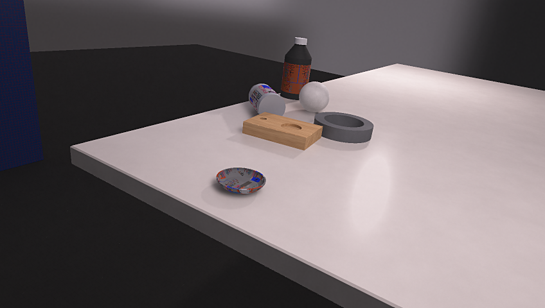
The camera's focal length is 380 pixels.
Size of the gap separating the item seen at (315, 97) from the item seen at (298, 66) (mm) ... 63
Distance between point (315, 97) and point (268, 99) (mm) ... 124
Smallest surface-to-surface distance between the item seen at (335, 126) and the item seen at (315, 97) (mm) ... 46
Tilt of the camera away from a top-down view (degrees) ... 68
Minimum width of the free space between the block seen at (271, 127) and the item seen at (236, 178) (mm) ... 142
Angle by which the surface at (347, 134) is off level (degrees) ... 90
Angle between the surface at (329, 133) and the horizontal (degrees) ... 90
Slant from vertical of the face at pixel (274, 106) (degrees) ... 0
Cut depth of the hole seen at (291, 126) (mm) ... 5
